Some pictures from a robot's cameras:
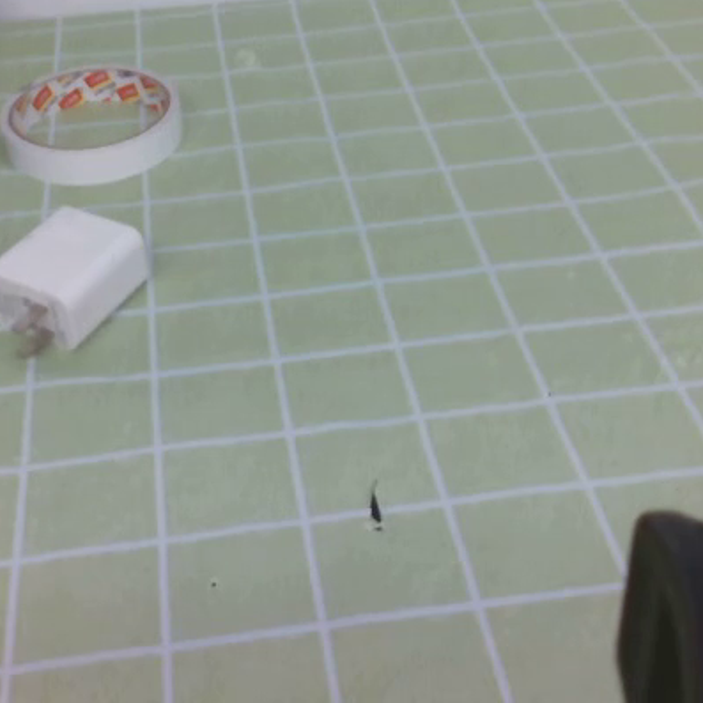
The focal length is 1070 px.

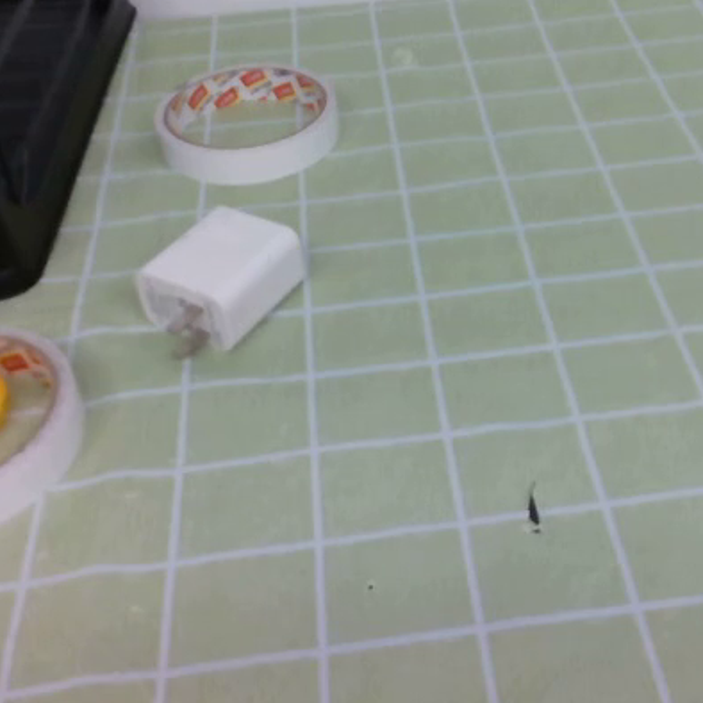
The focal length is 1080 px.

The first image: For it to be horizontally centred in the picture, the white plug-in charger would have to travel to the right.
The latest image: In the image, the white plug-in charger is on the left.
